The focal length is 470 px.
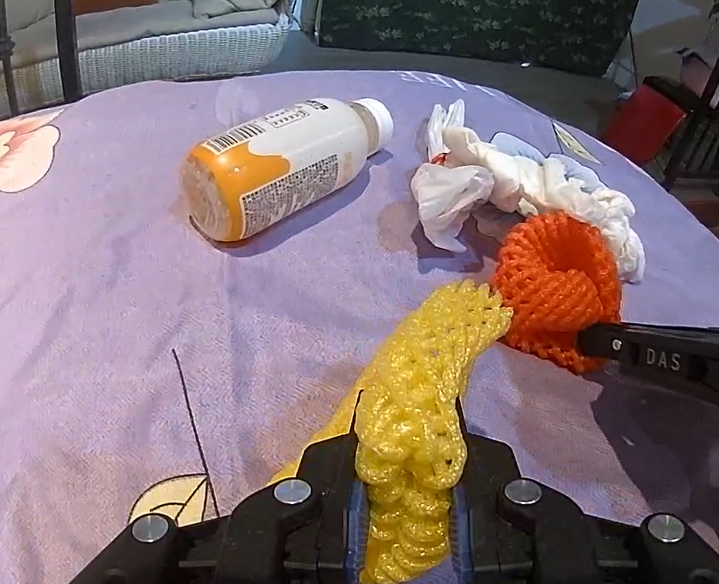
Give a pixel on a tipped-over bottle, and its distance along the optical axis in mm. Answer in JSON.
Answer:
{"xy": [280, 163], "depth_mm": 237}

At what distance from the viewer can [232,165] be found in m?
0.226

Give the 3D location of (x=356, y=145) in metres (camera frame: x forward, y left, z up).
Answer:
(0.274, 0.003, 0.088)

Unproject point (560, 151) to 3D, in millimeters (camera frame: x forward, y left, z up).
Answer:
(365, -171, 122)

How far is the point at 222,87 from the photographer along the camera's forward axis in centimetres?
35.0

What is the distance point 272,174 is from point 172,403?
0.123 metres

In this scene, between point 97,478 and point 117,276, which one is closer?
point 97,478

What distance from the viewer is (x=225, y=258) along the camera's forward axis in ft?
0.807

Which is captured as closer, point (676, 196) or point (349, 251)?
point (349, 251)

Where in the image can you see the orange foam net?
(553, 278)

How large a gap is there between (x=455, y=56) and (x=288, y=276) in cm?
234.8

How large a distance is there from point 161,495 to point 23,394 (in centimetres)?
8.6

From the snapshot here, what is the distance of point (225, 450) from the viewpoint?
0.564ft

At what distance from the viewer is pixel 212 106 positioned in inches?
13.10

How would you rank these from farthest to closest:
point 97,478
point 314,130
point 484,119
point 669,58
point 669,58 > point 484,119 > point 314,130 > point 97,478

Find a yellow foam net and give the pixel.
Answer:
[420,385]

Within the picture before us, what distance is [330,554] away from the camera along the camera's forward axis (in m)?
0.068

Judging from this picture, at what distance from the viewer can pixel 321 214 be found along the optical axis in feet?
0.928

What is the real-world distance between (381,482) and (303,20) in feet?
8.329

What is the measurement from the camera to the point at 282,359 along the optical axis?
0.206 metres
